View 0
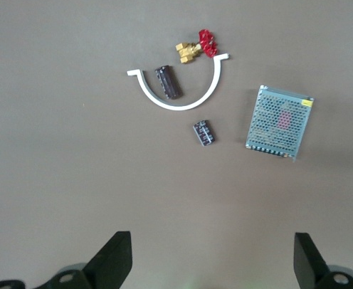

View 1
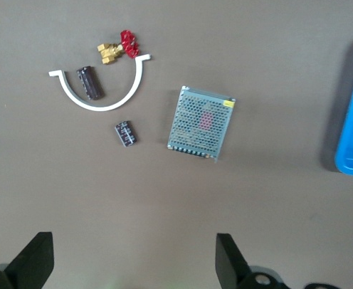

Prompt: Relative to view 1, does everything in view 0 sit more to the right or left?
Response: right

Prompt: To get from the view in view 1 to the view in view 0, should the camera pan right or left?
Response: left

